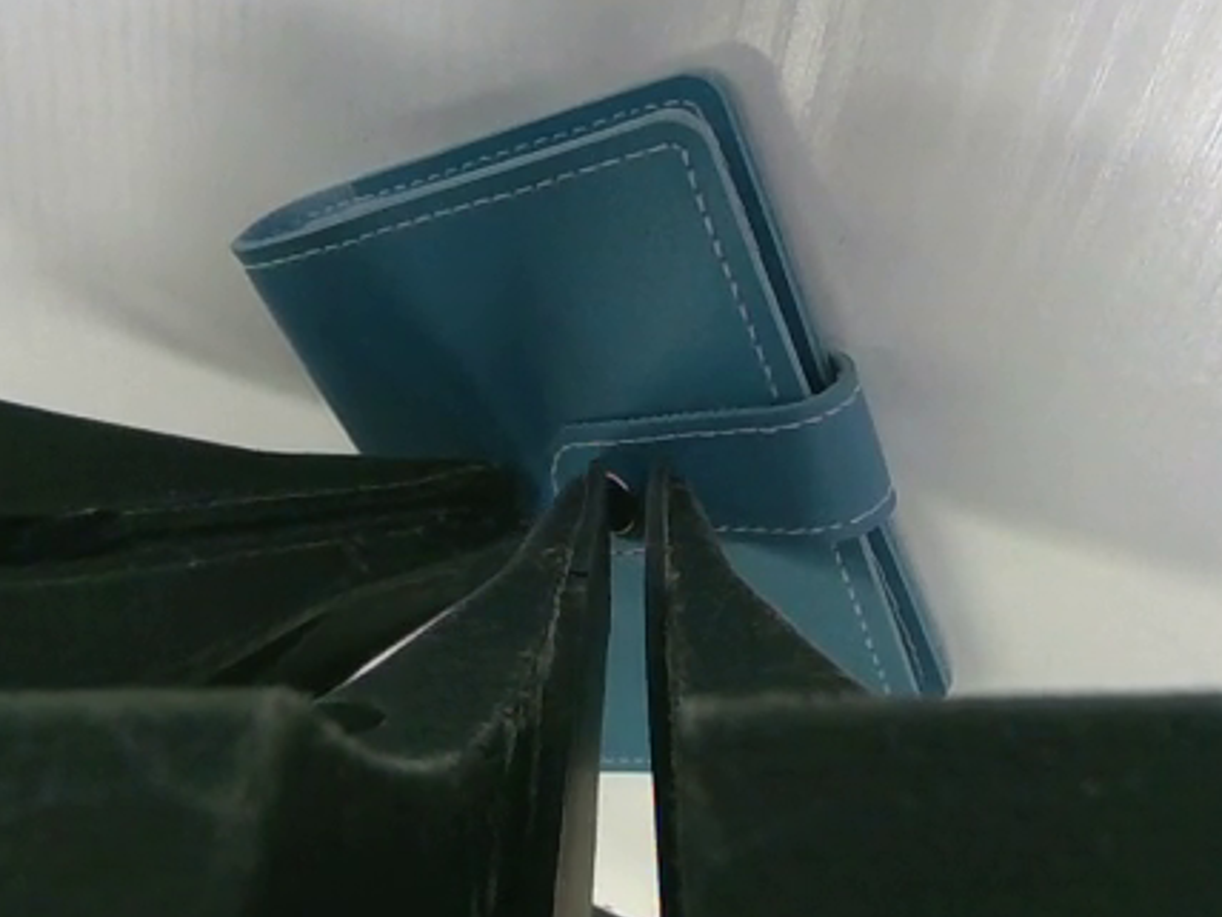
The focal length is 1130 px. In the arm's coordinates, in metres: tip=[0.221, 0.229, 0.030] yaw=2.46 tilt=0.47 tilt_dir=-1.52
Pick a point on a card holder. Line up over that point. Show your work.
Card holder: pixel (549, 298)
Spot straight below the gripper: (644, 479)
Error right in the image ≈ -0.012 m
Error up in the image ≈ 0.026 m
Image right, in the arm's axes = (cos(yaw), sin(yaw)) = (cos(2.46), sin(2.46)) = (-0.777, 0.630)
Image up, in the arm's axes = (-sin(yaw), cos(yaw)) = (-0.630, -0.777)
Move = error right · image right + error up · image up = -0.012 · (-0.777, 0.630) + 0.026 · (-0.630, -0.777) = (-0.007, -0.028) m
Target = tip + move = (0.221, 0.229) + (-0.007, -0.028) = (0.214, 0.201) m
Distance to move = √((-0.007)² + (-0.028)²) = 0.029 m
Lined up to begin with (within 0.02 m)? 0.029 ≥ 0.02, so no
